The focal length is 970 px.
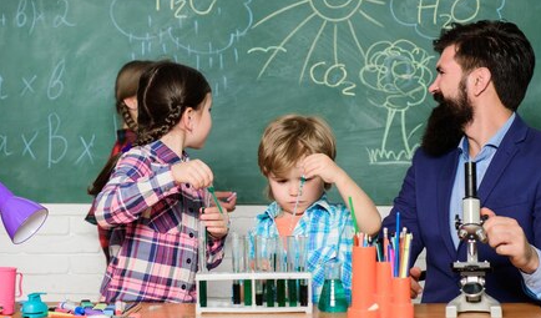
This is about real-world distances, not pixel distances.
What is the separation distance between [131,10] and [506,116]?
70.5 inches

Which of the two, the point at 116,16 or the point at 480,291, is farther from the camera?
the point at 116,16

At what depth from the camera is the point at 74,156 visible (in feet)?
12.8

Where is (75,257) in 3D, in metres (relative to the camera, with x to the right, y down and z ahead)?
(-0.79, 0.40, 3.94)

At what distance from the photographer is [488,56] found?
105 inches

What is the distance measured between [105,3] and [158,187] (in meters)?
1.74

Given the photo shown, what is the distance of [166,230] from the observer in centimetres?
269

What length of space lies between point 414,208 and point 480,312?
2.30ft

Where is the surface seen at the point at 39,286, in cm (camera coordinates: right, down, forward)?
(-94, 52, 393)

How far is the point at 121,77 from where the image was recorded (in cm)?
370

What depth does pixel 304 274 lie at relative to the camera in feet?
6.88

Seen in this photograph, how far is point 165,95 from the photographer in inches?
107

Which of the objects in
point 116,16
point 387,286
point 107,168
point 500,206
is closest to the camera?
point 387,286

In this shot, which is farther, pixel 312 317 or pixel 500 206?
pixel 500 206

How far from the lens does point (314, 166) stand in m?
2.33

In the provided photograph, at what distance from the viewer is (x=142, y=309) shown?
2.19 m

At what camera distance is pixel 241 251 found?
6.99ft

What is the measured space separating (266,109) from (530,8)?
3.67 feet

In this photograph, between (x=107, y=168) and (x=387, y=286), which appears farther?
(x=107, y=168)

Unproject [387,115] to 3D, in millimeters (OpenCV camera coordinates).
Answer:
(463, -174, 3860)

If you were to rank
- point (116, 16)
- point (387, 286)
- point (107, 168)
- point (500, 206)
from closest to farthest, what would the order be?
point (387, 286), point (500, 206), point (107, 168), point (116, 16)

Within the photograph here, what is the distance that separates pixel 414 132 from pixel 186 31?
100 centimetres

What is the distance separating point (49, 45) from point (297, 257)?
84.0 inches
